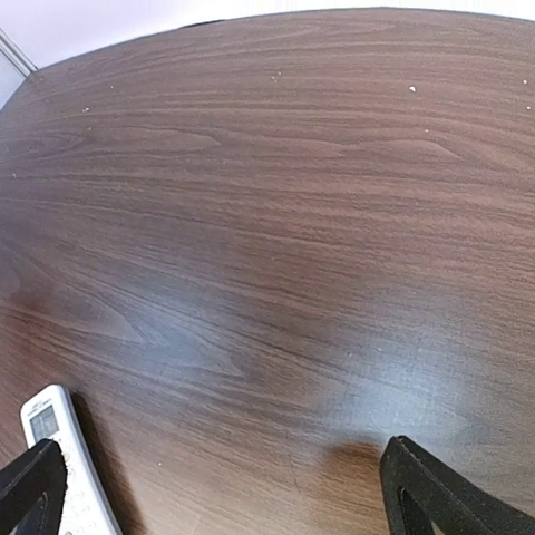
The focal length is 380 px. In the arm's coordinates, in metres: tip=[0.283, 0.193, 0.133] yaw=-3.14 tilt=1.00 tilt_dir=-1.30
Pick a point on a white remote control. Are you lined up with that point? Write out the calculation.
White remote control: at (48, 417)
Where the gripper would land, going straight down: (309, 462)
Offset right in the picture ≈ -0.182 m
Offset up in the picture ≈ 0.029 m
Picture right, in the arm's axes = (cos(yaw), sin(yaw)) = (cos(-3.14), sin(-3.14)) = (-1.000, -0.002)
Picture up, in the arm's axes = (-sin(yaw), cos(yaw)) = (0.002, -1.000)
Move = offset right × picture right + offset up × picture up = -0.182 × (-1.000, -0.002) + 0.029 × (0.002, -1.000) = (0.182, -0.029) m
Goal = tip + move = (0.283, 0.193) + (0.182, -0.029) = (0.465, 0.164) m
Length of the move = √(0.182² + (-0.029)²) = 0.184 m
Lined up (within 0.02 m)? 0.184 ≥ 0.02, so no
